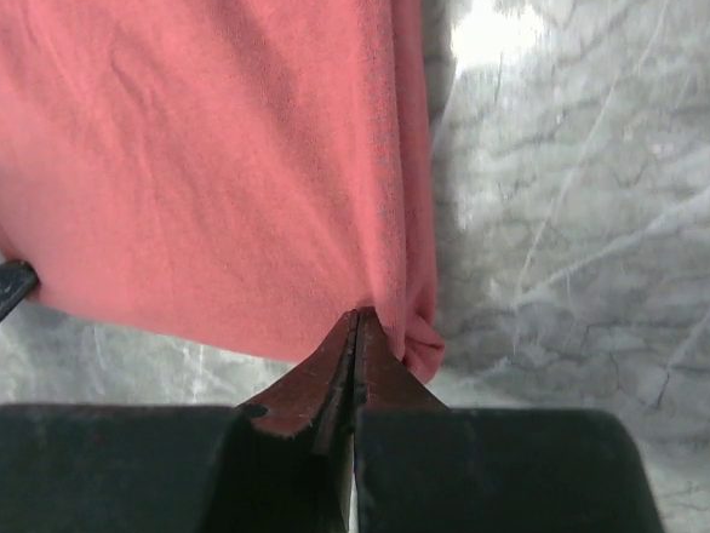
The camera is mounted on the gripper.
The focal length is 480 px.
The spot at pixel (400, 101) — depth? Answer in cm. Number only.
12.0
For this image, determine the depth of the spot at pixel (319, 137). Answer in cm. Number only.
13.8
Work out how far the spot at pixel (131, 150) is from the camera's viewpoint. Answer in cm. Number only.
18.2
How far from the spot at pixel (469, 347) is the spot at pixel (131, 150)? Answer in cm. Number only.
14.2
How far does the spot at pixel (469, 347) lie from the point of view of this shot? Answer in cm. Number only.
13.9
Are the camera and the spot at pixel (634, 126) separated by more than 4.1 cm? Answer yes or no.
Yes
